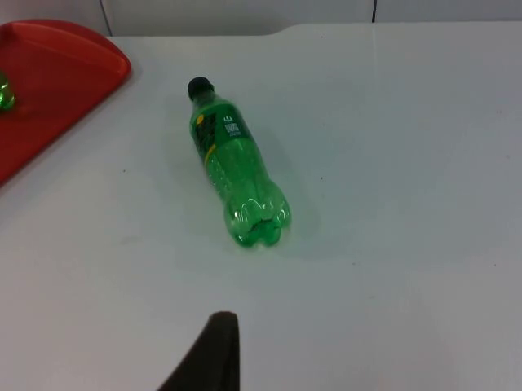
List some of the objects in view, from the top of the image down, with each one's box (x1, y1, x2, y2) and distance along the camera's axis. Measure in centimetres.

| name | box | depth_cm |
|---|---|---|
| red tray | [0, 20, 131, 185] | 67.3 |
| green plastic bottle | [188, 77, 291, 247] | 44.8 |

